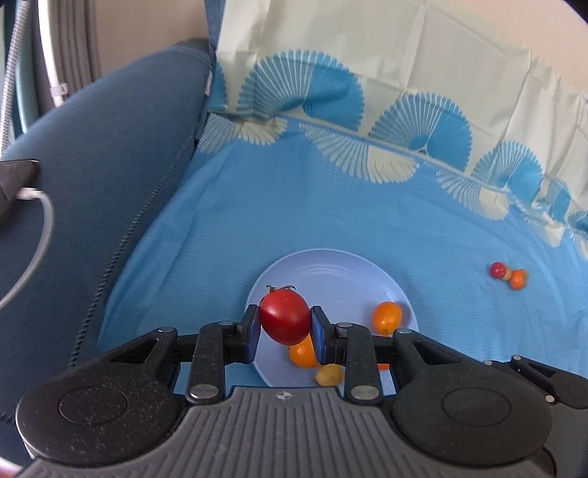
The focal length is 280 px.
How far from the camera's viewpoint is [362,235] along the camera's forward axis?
0.386 meters

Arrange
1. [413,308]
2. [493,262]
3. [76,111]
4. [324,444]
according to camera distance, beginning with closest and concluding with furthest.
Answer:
1. [324,444]
2. [76,111]
3. [413,308]
4. [493,262]

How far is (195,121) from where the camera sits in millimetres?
437

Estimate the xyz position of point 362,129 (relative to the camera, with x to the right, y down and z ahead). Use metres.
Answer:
(0.158, -0.247, 0.528)

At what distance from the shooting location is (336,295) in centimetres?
31.1

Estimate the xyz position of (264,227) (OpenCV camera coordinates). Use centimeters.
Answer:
(-3.1, -2.5, 36.2)

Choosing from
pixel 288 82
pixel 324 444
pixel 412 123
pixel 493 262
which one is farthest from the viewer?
pixel 412 123

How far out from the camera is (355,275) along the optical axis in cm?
32.7

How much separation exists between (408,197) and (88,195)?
484 millimetres

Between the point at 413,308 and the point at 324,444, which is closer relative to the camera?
the point at 324,444

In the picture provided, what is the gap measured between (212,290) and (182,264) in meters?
0.051

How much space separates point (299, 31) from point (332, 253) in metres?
0.422

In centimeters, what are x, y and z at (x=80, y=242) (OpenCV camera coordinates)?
(-18.6, -0.3, 19.5)

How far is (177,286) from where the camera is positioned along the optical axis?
0.942ft

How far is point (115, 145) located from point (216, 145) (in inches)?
8.95

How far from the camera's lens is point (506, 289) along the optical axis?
14.47 inches

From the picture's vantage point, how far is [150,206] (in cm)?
32.2

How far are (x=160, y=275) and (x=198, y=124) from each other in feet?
1.008

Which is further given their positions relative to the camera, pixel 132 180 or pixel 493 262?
pixel 493 262

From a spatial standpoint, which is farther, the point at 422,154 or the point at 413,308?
the point at 422,154

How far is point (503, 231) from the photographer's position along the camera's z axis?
18.25 inches

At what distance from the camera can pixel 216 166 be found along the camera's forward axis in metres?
0.407

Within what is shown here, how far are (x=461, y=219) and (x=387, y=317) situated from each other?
316 millimetres
